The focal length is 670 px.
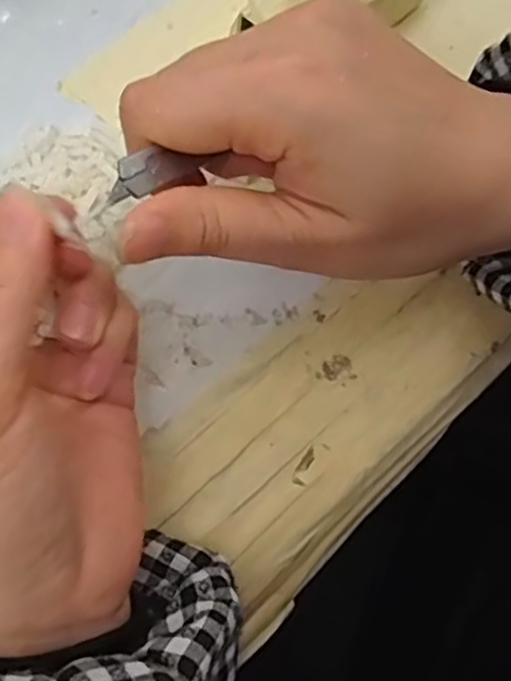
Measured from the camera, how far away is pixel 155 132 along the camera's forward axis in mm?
173

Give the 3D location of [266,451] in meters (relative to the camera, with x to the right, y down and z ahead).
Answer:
(0.003, 0.039, 0.239)

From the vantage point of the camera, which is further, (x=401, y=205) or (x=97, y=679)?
(x=401, y=205)

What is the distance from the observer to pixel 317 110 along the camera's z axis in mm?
167

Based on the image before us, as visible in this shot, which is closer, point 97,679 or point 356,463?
point 97,679

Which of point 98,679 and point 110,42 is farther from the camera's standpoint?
point 110,42

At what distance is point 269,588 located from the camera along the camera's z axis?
0.230m

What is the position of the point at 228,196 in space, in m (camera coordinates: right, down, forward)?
(-0.008, -0.039, 0.180)

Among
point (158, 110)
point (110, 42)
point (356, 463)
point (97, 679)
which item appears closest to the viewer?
point (97, 679)

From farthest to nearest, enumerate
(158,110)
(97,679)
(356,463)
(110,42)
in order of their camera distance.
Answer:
(110,42) > (356,463) > (158,110) > (97,679)

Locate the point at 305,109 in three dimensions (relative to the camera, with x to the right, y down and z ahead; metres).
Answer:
(0.012, -0.058, 0.167)

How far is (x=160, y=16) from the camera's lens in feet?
0.908

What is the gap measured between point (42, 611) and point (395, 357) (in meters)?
0.151

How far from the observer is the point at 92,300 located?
0.608 feet

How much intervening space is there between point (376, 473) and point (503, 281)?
79 millimetres

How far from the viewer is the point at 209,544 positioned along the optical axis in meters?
0.225

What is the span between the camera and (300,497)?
237 millimetres

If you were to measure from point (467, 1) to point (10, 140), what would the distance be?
0.201 meters

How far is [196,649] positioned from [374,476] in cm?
10.1

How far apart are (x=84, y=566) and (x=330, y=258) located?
10.7 centimetres

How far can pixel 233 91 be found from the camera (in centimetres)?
16.6

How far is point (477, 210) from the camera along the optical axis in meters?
0.188

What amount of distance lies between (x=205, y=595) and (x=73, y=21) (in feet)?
0.764
